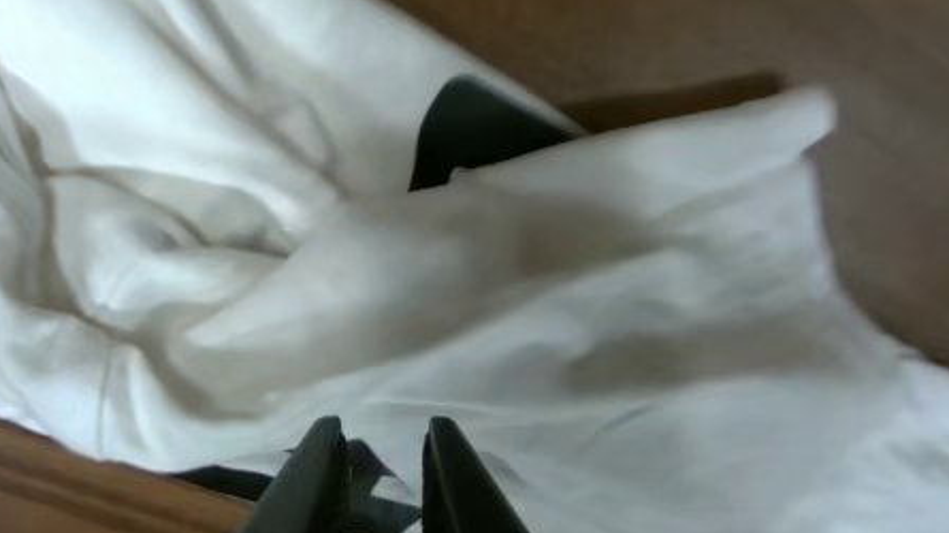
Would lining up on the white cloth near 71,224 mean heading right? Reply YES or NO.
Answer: NO
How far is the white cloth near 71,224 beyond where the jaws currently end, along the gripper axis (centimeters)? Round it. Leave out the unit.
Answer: 7
